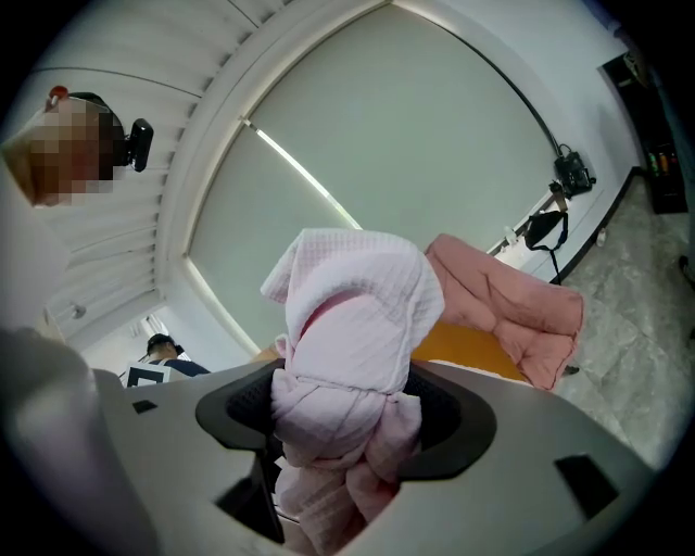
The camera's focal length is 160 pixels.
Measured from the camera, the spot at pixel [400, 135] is 80.4 cm away.
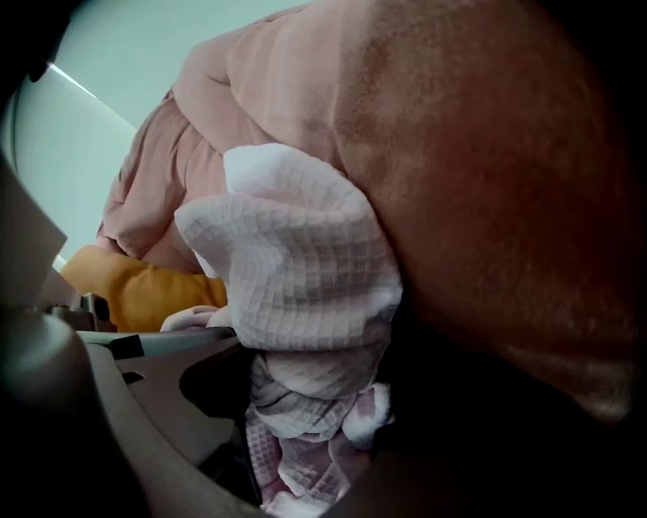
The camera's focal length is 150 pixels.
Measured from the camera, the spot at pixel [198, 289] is 15.7 cm away.
